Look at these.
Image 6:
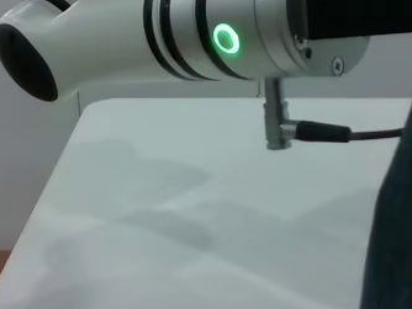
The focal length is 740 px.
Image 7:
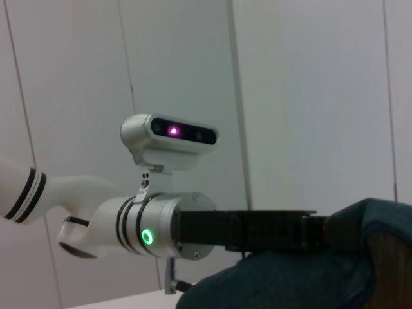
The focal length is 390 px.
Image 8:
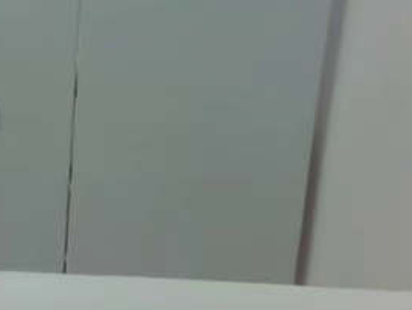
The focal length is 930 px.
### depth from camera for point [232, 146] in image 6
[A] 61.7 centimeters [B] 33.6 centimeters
A

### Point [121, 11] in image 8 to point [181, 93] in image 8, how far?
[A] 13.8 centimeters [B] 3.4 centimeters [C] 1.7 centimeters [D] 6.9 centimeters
A

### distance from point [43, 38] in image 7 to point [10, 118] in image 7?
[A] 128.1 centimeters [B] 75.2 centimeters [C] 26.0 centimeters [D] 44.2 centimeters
C

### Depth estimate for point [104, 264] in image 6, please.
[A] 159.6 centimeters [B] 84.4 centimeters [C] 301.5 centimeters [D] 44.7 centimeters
D

